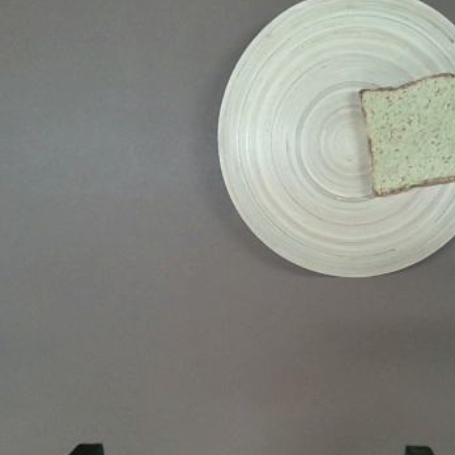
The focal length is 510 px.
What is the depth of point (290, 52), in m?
0.547
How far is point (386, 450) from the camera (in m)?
0.646
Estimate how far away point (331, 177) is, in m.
0.584
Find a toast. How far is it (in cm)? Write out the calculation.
Pixel: (436, 132)
Opposite edges: (424, 78), (445, 183)
Size in pixels = sqrt((445 - 424)^2 + (183 - 78)^2) = 107 px
Physical size: about 11.3 cm
Distance = focal length * physical size / size in pixels = 510 * 11.3 / 107 = 53.9 cm
